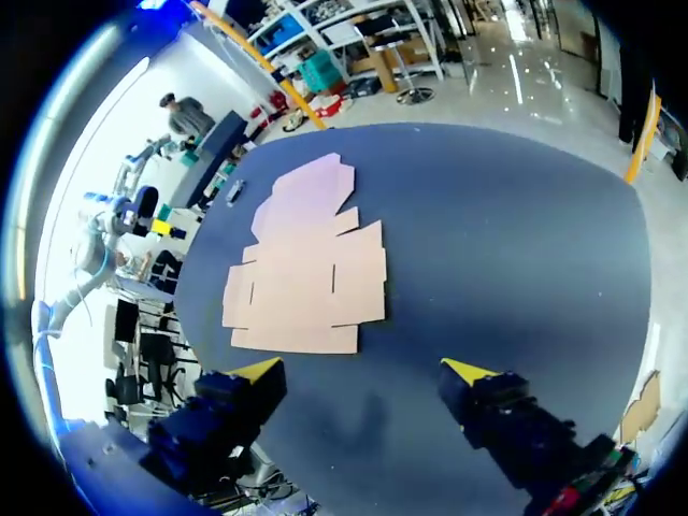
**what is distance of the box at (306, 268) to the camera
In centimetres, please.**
36.0cm

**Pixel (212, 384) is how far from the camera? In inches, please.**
2.7in

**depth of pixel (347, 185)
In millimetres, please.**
384mm

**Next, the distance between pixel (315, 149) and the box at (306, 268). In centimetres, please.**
32.5cm

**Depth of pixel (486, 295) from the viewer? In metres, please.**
0.230m

